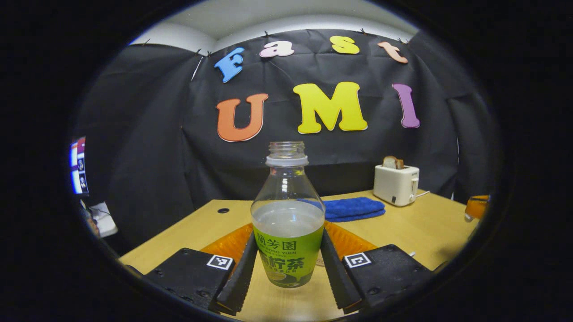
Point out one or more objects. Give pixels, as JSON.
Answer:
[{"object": "table", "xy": [429, 228]}, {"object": "uncapped water bottle", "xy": [288, 223]}]

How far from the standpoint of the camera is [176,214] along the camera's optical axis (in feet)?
1.831

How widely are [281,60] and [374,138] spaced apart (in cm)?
69.3

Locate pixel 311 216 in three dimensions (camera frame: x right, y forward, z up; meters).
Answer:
(0.017, 0.092, -0.041)

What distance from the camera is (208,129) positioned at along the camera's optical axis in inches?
26.45

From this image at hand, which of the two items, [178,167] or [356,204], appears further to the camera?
[178,167]

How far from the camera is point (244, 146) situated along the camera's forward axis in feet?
2.155

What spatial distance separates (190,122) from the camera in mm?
667

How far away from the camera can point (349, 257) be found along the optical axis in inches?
2.49

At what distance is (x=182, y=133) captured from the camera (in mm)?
666

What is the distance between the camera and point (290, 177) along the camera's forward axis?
0.323ft

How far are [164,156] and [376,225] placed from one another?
969mm

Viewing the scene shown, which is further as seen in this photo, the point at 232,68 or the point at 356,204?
the point at 232,68

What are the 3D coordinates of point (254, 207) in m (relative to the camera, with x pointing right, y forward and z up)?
(-0.025, 0.102, -0.037)

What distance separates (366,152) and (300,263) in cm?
63.0

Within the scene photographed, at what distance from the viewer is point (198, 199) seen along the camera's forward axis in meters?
0.679

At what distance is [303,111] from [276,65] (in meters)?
0.371

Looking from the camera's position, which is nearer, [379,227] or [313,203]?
[313,203]
